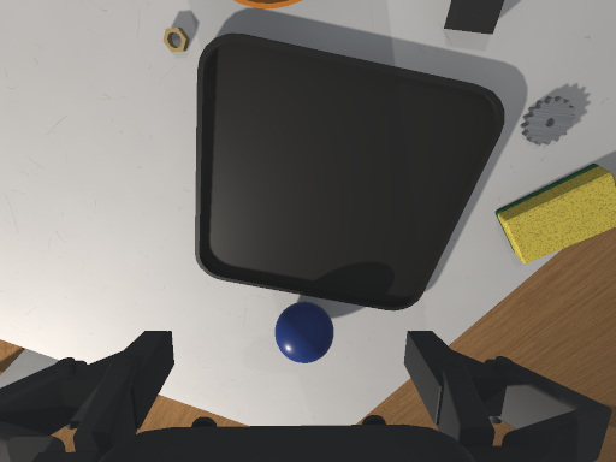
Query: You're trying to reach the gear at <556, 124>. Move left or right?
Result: right
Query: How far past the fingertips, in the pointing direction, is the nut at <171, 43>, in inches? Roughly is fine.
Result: 8
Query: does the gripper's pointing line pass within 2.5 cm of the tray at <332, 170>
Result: no
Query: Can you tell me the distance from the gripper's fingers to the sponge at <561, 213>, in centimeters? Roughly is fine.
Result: 30
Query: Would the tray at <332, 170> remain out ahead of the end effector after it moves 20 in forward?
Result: no
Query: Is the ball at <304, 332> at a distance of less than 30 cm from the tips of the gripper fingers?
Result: yes
